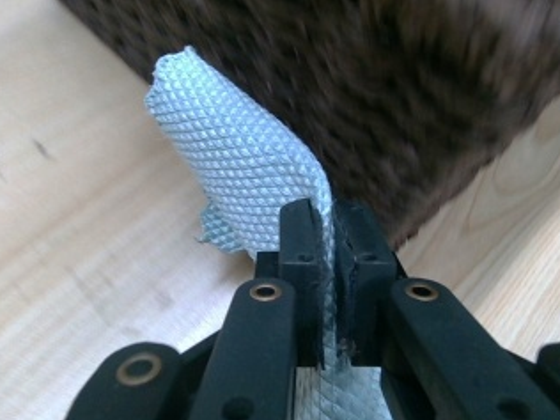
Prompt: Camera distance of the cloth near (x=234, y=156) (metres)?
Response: Close to 0.11 m.

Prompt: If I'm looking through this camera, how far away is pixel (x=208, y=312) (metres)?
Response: Approximately 0.15 m.

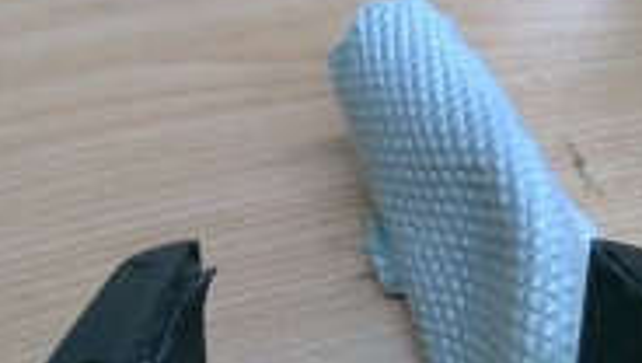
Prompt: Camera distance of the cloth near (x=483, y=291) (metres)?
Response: Close to 0.14 m.

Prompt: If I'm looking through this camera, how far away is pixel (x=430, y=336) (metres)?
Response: Approximately 0.15 m.

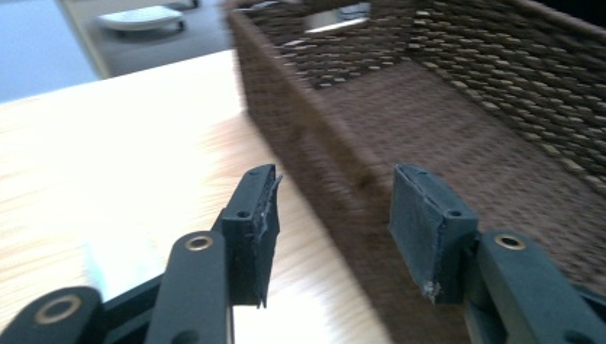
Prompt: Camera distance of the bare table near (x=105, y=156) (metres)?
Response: Close to 0.32 m.

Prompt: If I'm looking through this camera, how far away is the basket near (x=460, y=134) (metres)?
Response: Approximately 0.34 m.

